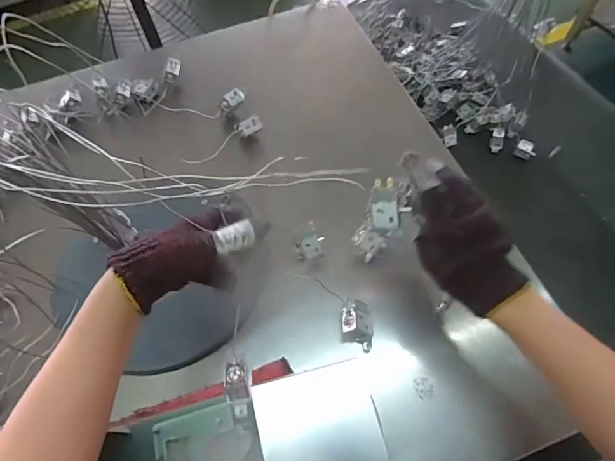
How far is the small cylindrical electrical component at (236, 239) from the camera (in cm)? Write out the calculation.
Endpoints: (214, 245), (254, 230)
Physical span: about 4.2 cm
Span in pixels = sqrt((254 - 214)^2 + (245 - 230)^2) = 43 px
Focal length: about 420 px
Depth = focal length * physical span / span in pixels = 420 * 4.2 / 43 = 41.0 cm
